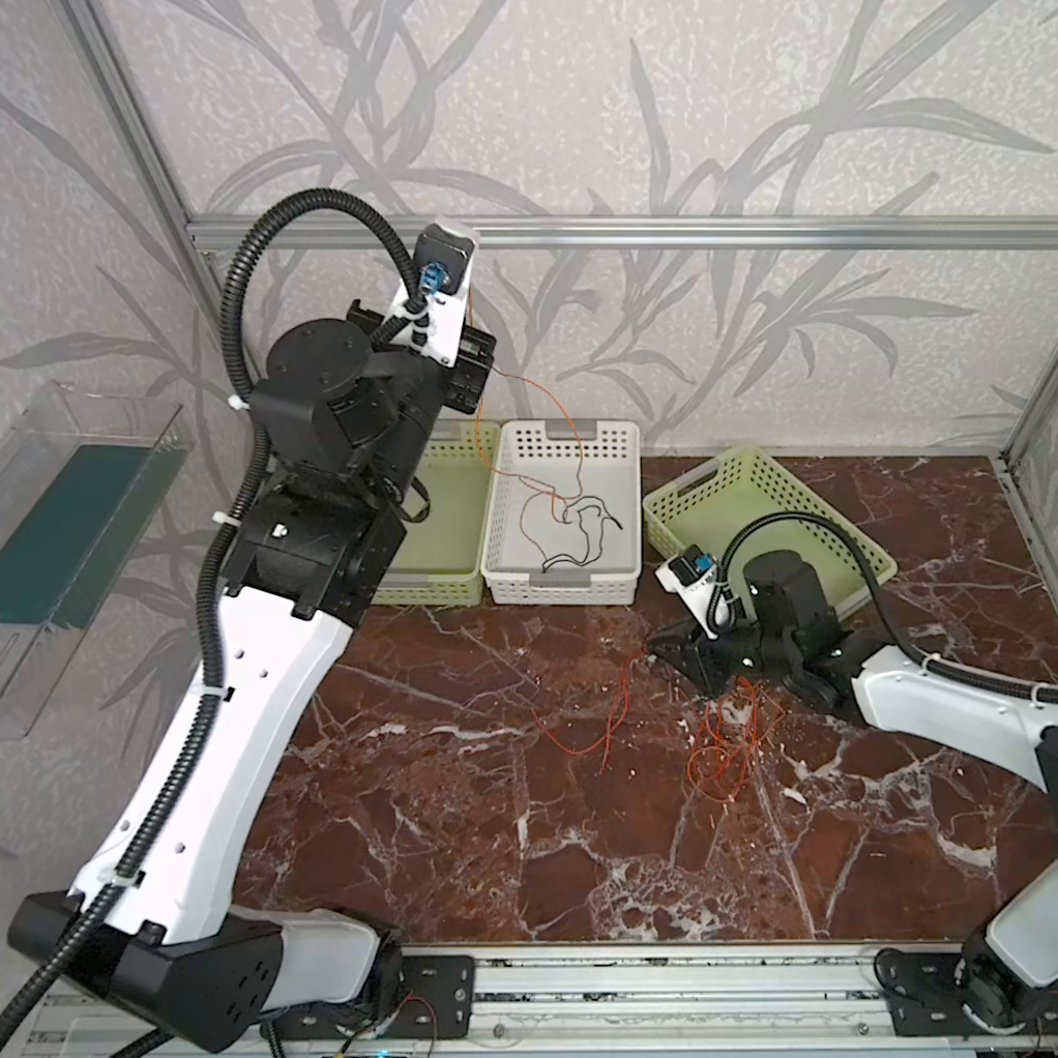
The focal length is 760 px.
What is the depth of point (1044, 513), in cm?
122.0
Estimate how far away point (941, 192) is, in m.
0.955
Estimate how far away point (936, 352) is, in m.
1.143
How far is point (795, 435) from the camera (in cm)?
123.5
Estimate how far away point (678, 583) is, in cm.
78.8
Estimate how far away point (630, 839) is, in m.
0.857
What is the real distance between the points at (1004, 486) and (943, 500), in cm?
12.5
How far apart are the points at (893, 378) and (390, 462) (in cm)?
91.8
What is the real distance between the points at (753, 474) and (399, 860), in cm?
70.9
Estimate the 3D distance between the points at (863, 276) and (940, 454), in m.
0.367
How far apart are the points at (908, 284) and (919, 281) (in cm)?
1.5
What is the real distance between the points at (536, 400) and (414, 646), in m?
0.426
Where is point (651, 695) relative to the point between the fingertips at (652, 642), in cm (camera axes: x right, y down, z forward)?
0.3, 8.2, 9.5
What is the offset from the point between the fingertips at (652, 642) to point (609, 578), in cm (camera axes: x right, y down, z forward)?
-5.1, -6.4, 12.2
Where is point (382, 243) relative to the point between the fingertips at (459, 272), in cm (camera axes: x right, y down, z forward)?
-1.0, 3.6, -16.2
